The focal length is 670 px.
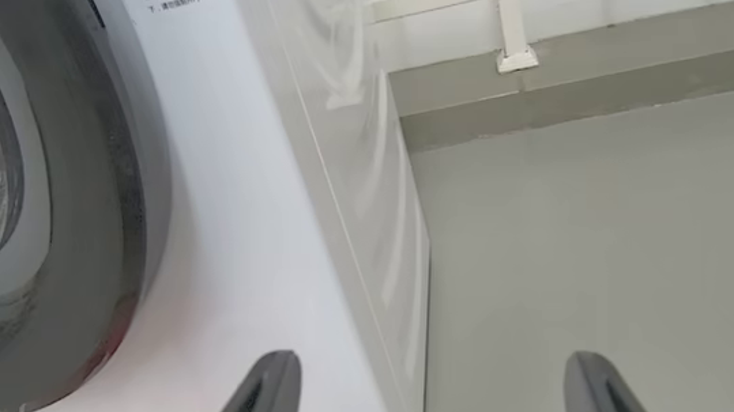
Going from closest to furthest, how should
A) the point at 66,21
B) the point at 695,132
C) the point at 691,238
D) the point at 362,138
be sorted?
the point at 66,21 < the point at 362,138 < the point at 691,238 < the point at 695,132

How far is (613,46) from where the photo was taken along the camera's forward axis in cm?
131.0

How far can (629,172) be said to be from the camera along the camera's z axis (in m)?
1.029

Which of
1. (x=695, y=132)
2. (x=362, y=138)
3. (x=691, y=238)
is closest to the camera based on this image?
(x=362, y=138)

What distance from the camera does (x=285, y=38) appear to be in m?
0.457

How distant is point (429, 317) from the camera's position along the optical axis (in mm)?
839

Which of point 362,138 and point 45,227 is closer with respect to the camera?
point 45,227

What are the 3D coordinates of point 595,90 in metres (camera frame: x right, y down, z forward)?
(0.403, -0.202, 1.208)

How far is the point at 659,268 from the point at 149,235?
62.8 cm

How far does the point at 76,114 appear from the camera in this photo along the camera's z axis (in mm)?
373

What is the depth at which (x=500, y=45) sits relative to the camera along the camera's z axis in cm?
140.5

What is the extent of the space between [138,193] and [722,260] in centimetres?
68.6

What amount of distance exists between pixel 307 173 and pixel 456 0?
951 millimetres

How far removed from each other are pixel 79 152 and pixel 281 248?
135mm

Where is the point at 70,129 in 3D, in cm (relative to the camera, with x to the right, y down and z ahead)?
(-16.0, -3.9, 38.2)

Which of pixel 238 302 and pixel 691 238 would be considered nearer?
pixel 238 302

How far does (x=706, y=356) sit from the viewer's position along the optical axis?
659mm

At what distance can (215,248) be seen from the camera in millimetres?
463

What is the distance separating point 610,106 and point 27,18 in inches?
41.43

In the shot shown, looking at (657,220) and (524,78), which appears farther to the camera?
(524,78)

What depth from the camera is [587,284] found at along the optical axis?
2.686ft

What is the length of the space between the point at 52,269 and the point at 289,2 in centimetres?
23.4

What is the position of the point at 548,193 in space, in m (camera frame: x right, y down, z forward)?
(0.279, -0.018, 1.042)
